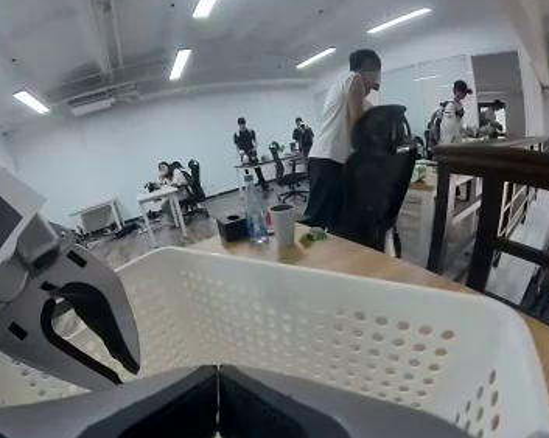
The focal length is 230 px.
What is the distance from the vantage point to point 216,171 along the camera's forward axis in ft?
17.717

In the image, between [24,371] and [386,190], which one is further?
[386,190]

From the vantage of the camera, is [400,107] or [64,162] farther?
[64,162]

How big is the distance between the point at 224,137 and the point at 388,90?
143.66 inches

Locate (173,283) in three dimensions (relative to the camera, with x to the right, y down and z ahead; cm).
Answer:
(-13.0, 8.3, 27.8)

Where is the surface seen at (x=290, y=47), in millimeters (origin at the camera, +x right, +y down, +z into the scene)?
(519, -4031, 5124)

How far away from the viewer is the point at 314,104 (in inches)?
248.45

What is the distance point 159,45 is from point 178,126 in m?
1.747

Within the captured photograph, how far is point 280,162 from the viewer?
14.270 ft

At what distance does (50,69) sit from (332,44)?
18.231ft

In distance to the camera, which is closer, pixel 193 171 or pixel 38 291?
pixel 38 291

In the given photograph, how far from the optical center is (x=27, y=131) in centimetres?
334.1

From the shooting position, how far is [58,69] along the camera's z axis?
2.674 metres

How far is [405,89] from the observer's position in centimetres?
433.5

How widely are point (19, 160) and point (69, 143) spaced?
4.231 ft

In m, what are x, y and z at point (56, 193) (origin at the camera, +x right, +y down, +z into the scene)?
(-4.689, -0.735, 3.831)

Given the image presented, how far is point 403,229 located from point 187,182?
339.4 cm

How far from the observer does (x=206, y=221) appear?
400.5 cm

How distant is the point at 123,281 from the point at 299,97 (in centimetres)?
675.3

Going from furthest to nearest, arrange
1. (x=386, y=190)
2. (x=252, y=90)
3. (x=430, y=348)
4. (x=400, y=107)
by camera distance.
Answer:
(x=252, y=90) → (x=386, y=190) → (x=400, y=107) → (x=430, y=348)

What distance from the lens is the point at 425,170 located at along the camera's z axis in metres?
1.417

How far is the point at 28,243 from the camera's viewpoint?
87 mm

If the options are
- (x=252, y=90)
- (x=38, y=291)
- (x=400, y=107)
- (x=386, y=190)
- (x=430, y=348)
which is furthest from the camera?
(x=252, y=90)
